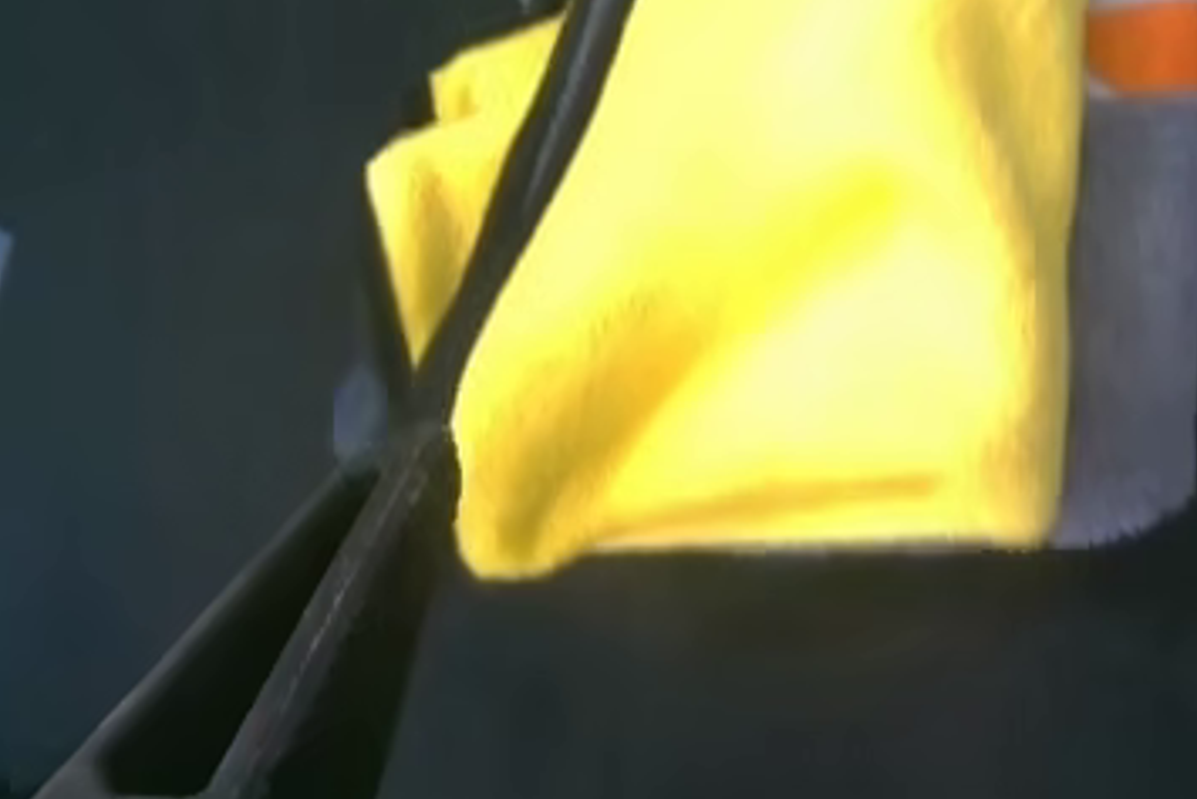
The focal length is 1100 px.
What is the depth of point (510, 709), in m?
0.338
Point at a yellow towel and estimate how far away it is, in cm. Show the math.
Pixel: (767, 274)
Edges: (531, 241), (1067, 241)
Size in pixels = 1067 − 531 = 536 px
Actual size ≈ 10.3 cm
Depth = focal length × actual size / size in pixels = 1100 × 10.3 / 536 = 21.1 cm
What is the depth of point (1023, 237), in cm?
18.6
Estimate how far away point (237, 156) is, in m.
0.374
